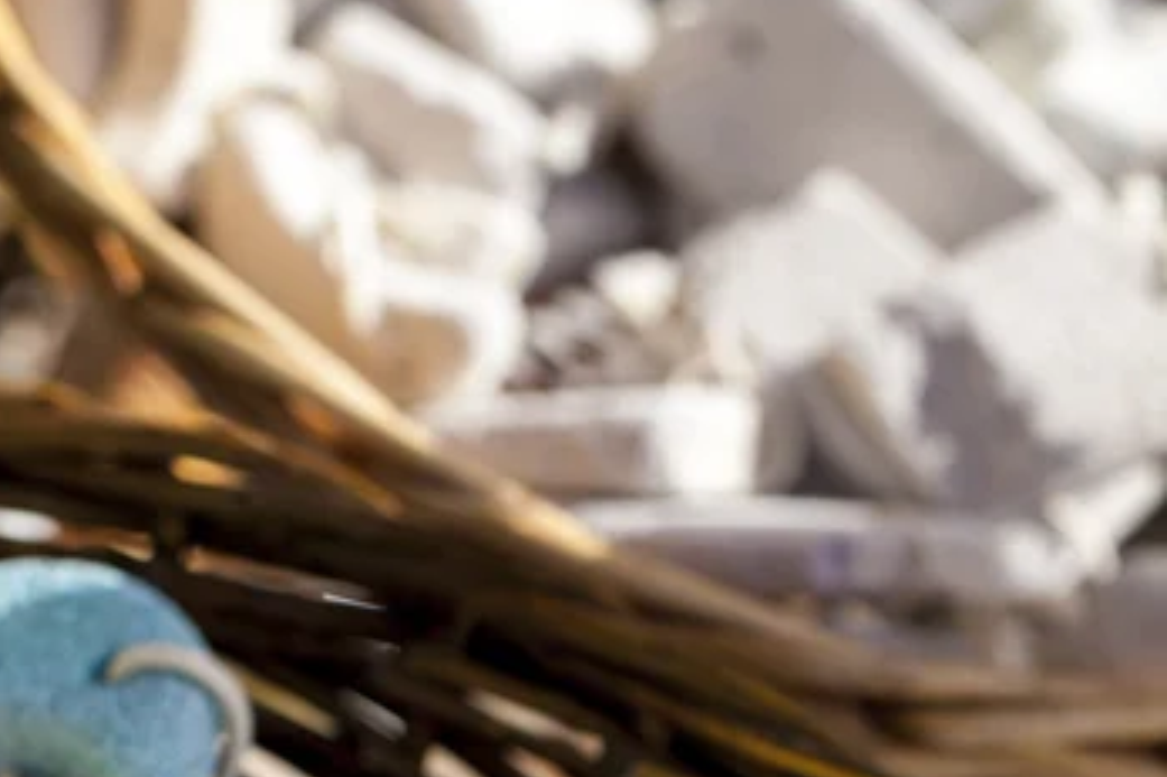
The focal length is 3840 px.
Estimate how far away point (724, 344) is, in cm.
97.2
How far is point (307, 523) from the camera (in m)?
0.763
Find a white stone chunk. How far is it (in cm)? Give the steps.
Pixel: (849, 549)
Opposite edges: (580, 509), (1077, 570)
Size in the image = √((1077 − 580)² + (570 − 509)²) = 501 px
Actual size ≈ 11.9 cm
Depth = focal length × actual size ÷ size in the image = 3840 × 11.9 ÷ 501 = 91.2 cm
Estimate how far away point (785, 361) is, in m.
0.978
